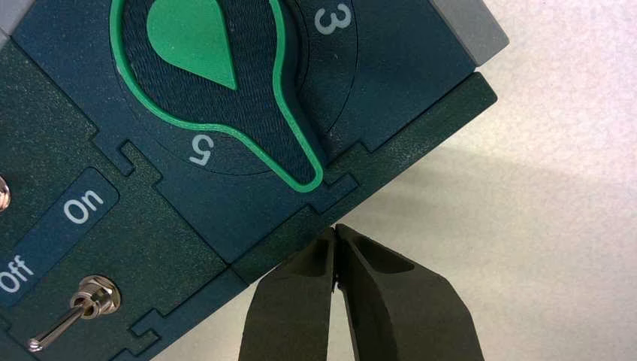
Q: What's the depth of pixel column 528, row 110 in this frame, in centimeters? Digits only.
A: 16.4
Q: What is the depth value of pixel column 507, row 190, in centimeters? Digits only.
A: 17.5
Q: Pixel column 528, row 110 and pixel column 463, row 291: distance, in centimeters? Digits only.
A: 10.9
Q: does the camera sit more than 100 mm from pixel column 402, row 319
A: Nope.
